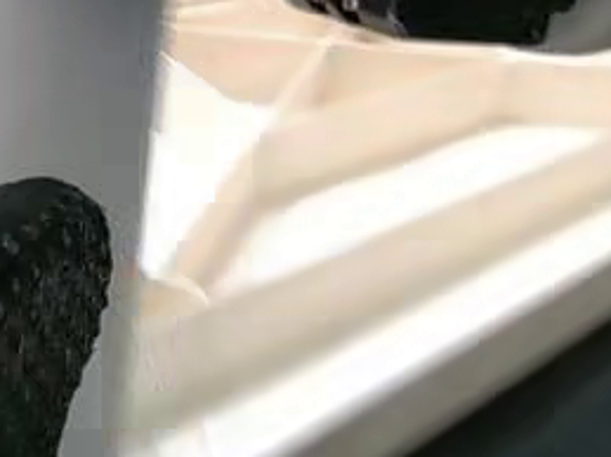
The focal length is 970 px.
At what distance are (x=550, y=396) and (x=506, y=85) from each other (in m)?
0.153

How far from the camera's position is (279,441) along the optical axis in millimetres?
225

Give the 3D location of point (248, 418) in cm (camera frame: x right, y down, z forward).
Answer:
(-1.3, 4.4, 23.3)

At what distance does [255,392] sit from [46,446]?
0.515 feet

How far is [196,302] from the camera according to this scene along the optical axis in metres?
0.242

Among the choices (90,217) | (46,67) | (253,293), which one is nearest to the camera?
(90,217)

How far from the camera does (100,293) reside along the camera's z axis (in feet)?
0.328

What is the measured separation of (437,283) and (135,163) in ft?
0.489

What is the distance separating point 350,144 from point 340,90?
0.122ft

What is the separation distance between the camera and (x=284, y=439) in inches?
8.89

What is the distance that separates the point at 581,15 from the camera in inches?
6.02

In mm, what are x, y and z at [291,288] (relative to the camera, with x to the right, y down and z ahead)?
(-3, 15, 250)

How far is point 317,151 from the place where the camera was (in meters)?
0.327

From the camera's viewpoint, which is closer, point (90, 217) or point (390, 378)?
point (90, 217)

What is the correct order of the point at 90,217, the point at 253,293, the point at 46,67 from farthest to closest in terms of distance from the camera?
the point at 253,293
the point at 46,67
the point at 90,217

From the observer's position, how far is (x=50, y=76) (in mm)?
128

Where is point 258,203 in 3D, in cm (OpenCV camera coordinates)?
(-1.5, -0.8, 30.6)

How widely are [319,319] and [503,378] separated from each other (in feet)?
0.195

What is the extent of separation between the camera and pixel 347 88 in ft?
1.202

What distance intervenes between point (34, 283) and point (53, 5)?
5.2cm

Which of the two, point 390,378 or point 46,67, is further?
point 390,378

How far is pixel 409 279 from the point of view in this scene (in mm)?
272
